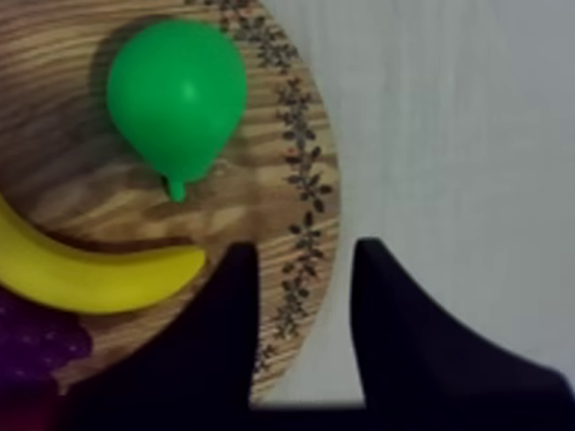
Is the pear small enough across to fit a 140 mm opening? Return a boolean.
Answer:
True
